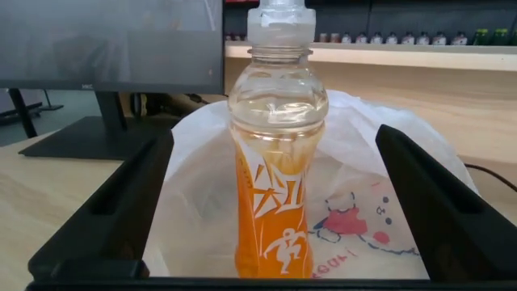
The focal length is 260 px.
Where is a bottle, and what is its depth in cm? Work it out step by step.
Position in the image: (277, 100)
Edge pixels: (233, 139), (319, 139)
Size in the image = 319 - 233 = 86 px
Actual size: about 5.1 cm
Depth = focal length * actual size / size in the image = 260 * 5.1 / 86 = 15.4 cm
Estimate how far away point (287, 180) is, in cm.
15.9
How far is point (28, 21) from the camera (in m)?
0.427
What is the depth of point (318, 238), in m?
0.276
